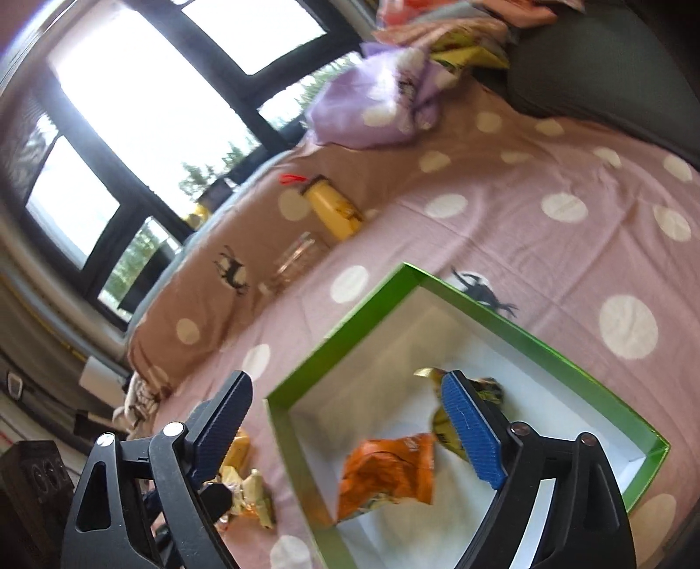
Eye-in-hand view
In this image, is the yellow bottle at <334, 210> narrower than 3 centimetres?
No
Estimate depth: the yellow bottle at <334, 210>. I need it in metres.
0.49 metres
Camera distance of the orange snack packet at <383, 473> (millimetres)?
162 millimetres
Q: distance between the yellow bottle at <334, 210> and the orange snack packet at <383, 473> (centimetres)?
44 centimetres
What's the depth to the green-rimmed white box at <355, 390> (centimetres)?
28 centimetres
